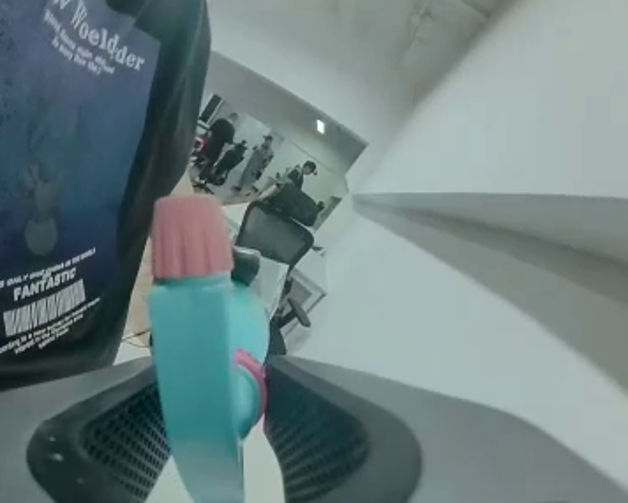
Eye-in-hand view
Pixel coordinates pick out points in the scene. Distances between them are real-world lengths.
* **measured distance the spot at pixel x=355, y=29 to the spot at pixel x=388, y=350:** 351cm
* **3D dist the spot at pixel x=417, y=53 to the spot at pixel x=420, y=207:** 229cm
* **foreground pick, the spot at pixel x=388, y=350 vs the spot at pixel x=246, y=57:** The spot at pixel x=388, y=350
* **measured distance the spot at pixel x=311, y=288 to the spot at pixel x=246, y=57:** 318cm
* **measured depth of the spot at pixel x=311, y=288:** 188cm
